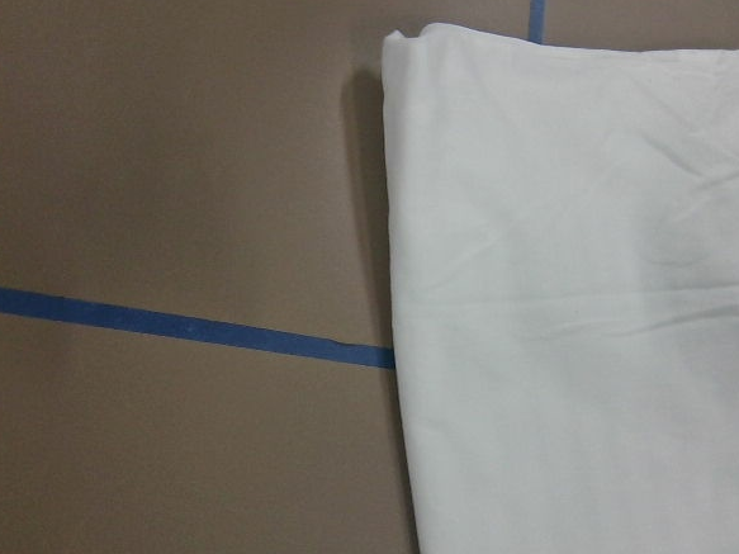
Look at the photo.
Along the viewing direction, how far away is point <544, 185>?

It's about 31.3 centimetres away.

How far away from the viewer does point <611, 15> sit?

Point <611, 15> sits about 37.4 centimetres away.

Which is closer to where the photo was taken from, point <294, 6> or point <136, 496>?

Point <136, 496> is in front.

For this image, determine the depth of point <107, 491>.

Depth: 23.8 centimetres.

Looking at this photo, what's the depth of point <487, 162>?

30.0 centimetres or so.

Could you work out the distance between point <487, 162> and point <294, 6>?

Close to 12.6 centimetres.

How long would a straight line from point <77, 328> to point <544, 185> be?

approx 23.5 centimetres

